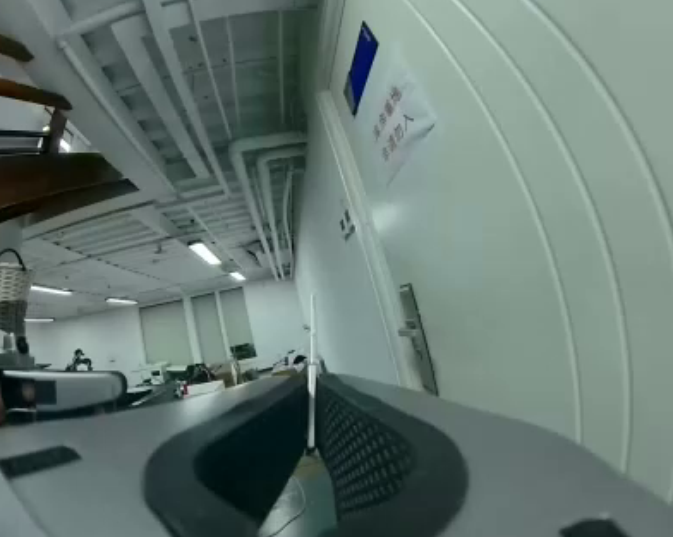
From the lens, point (x=369, y=446) is about 0.077 metres away.
When point (x=150, y=143) and point (x=237, y=45) are compared by distance to the camera, the closer is point (x=237, y=45).
Measured from the camera, the farther of point (x=498, y=229) and point (x=440, y=138) is point (x=440, y=138).
The Euclidean distance from point (x=440, y=138) to point (x=498, y=229) measures 0.211 metres.
